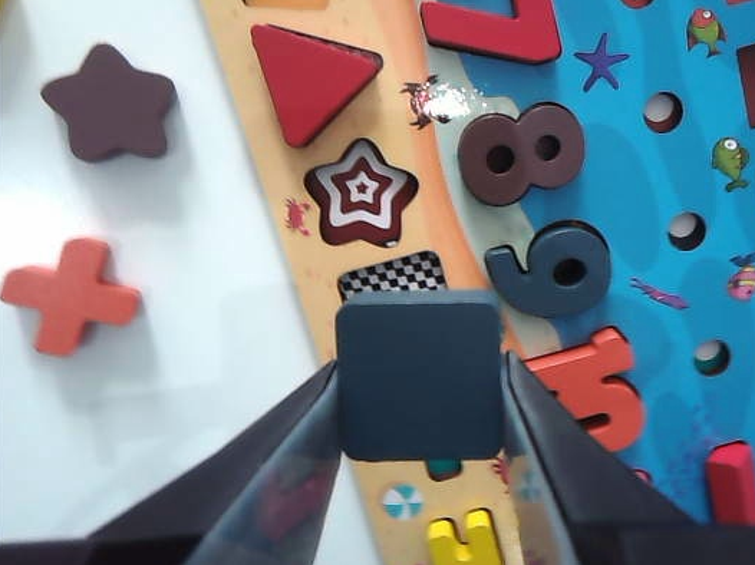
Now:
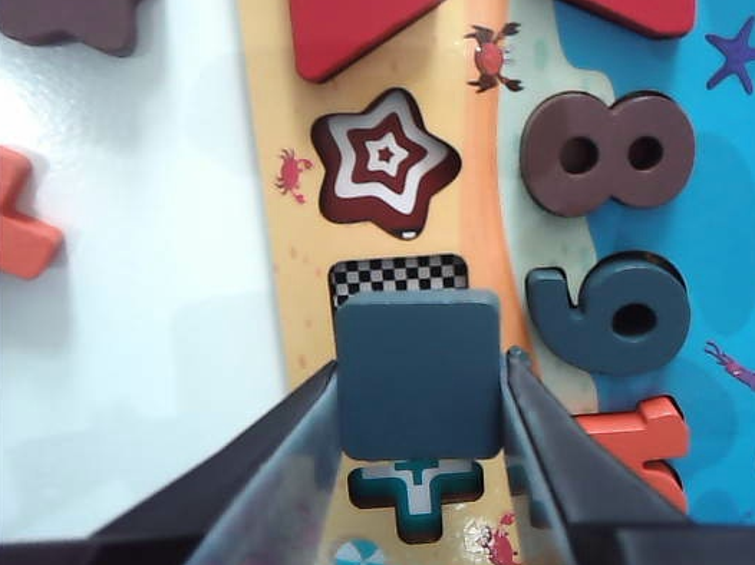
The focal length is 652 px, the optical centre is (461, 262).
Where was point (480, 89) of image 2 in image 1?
[420, 127]
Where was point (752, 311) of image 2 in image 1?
[659, 248]
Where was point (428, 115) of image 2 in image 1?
[386, 153]
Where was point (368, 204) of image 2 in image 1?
[356, 227]
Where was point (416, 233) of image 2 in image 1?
[396, 241]
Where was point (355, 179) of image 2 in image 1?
[343, 211]
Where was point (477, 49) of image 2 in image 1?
[411, 99]
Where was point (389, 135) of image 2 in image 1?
[362, 173]
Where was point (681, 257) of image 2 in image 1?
[594, 218]
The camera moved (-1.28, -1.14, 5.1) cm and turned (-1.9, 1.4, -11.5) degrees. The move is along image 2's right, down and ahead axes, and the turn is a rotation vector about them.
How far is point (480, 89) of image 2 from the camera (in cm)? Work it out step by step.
In image 1: (420, 127)
Lens distortion: small
Corrected for the turn = (420, 127) rotated by (1.9, -1.4, 11.5) degrees = (434, 97)
Disparity in x = 434 - 480 = -46 px
Pixels from centre = 434 - 461 = -27 px
Depth = (focal length * move right - pixels from centre * move ahead) / disparity = (652 * (-1.28) - (-27) * 5.1) / (-46) = (-834.56 - (-137.7)) / (-46) = -696.86 / (-46) = 15.1 cm
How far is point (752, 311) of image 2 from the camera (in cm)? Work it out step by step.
In image 1: (659, 248)
Lens distortion: small
Corrected for the turn = (659, 248) rotated by (1.9, -1.4, 11.5) degrees = (643, 265)
Disparity in x = 643 - 752 = -109 px
Pixels from centre = 643 - 461 = 182 px
Depth = (focal length * move right - pixels from centre * move ahead) / disparity = (652 * (-1.28) - 182 * 5.1) / (-109) = (-834.56 - 928.2) / (-109) = -1762.76 / (-109) = 16.2 cm
